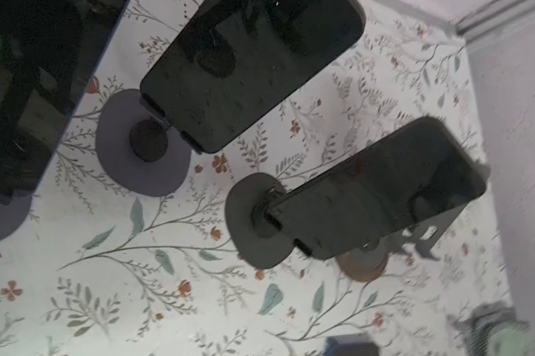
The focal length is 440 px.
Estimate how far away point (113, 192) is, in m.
0.330
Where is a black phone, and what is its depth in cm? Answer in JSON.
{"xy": [411, 177], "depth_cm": 29.9}
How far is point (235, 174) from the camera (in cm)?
39.2
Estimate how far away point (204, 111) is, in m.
0.295
